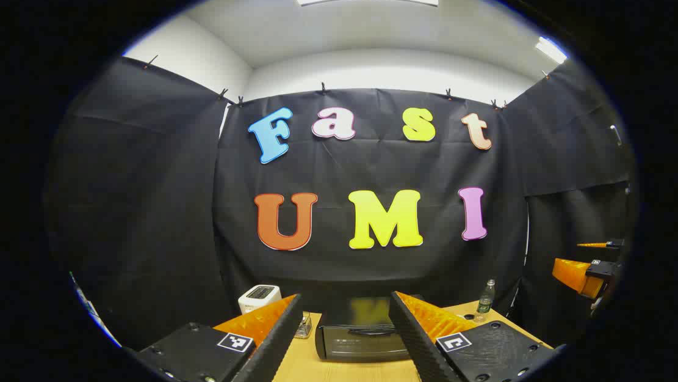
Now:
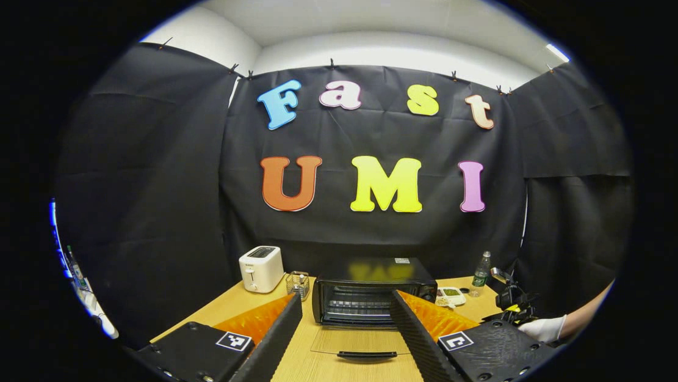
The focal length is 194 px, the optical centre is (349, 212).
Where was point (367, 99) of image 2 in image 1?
[361, 127]
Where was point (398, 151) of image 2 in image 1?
[396, 183]
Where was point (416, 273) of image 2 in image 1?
hidden
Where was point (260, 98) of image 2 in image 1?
[251, 128]
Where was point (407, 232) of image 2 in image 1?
[408, 266]
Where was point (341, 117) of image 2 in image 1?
[335, 148]
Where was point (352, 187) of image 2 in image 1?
[350, 224]
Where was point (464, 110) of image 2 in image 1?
[460, 131]
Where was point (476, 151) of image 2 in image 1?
[475, 175]
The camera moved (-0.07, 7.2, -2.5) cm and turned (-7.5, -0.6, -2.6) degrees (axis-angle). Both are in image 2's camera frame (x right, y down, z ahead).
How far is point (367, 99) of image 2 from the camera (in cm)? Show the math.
Match in image 1: (361, 127)
Lens distortion: too large to triangulate
Depth ~ 83.3 cm
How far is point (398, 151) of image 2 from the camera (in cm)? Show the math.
Match in image 1: (396, 183)
Lens distortion: too large to triangulate
Depth ~ 85.6 cm
